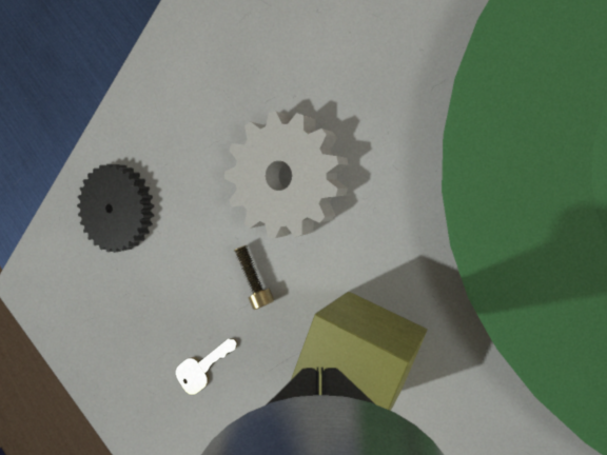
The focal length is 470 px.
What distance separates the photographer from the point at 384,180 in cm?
22.2

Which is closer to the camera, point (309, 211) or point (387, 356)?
point (387, 356)

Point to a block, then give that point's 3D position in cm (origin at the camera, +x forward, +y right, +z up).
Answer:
(363, 347), at (18.6, 2.3, -4.7)

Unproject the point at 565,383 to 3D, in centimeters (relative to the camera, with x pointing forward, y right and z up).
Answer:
(18.3, 10.1, -6.0)

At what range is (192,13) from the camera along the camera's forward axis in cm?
25.6

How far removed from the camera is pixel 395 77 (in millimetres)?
216

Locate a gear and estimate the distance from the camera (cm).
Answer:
[267,167], 22.9 cm

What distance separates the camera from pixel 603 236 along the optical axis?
185 mm

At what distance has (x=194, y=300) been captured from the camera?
272 mm

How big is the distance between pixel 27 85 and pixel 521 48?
30.0 cm

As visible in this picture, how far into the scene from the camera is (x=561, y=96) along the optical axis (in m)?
0.182

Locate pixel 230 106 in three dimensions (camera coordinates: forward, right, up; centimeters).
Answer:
(25.2, -3.9, 6.5)

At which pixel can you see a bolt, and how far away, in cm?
(254, 282), 24.5 cm

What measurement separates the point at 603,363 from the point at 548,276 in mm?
38

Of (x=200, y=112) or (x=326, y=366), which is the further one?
(x=200, y=112)

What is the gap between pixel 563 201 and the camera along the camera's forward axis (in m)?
0.186

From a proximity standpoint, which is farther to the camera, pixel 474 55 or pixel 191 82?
pixel 191 82

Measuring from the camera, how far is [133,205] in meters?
0.273

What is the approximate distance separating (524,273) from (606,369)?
0.046m

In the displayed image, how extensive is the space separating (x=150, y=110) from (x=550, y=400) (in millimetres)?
246

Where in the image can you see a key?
(200,368)
